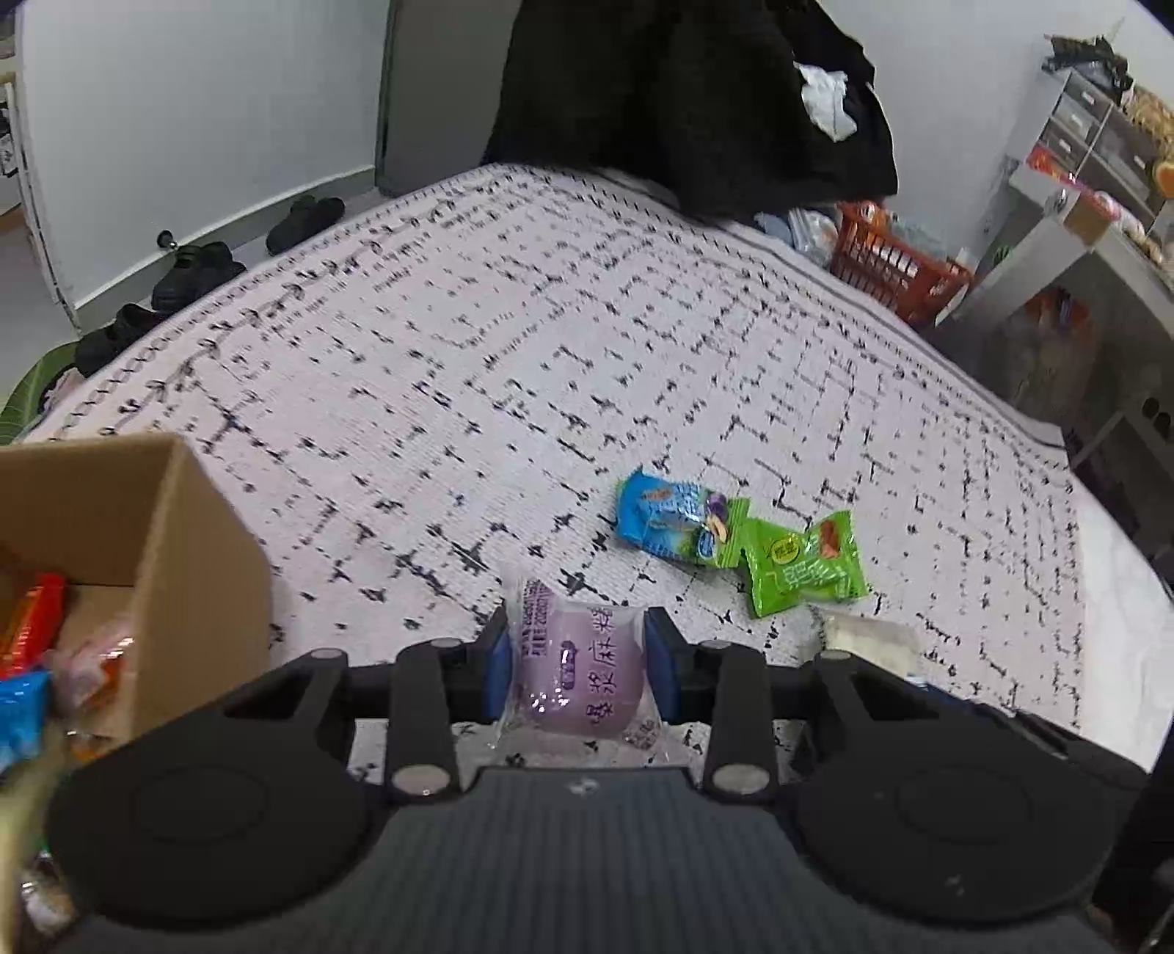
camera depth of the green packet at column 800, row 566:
23.1 centimeters
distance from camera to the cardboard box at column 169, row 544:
11.1 centimeters
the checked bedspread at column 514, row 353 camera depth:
30.2 centimeters
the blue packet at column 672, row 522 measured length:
5.7 centimeters
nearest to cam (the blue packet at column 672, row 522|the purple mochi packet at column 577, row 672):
The purple mochi packet
